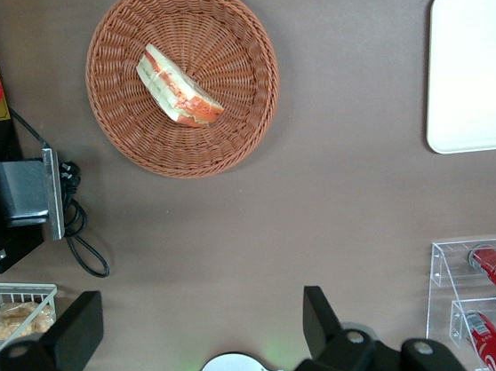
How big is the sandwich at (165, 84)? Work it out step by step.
Physical size ~ 14.9 cm
Edge pixels: (139, 61), (209, 124)
Size in the image = sqrt((209 - 139)**2 + (124 - 61)**2) = 94 px
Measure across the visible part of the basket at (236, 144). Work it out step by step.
Physical size ~ 29.3 cm
Edge pixels: (86, 85), (277, 71)
Size in the image = sqrt((277 - 86)**2 + (85 - 71)**2) = 192 px
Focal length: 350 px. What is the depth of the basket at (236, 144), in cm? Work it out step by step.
Depth = focal length * physical size / size in the image = 350 * 29.3 / 192 = 53.4 cm
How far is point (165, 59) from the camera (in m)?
0.498
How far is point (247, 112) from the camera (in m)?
0.567
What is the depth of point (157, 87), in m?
0.495
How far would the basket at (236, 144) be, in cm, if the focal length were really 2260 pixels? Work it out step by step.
Depth = focal length * physical size / size in the image = 2260 * 29.3 / 192 = 344.9 cm
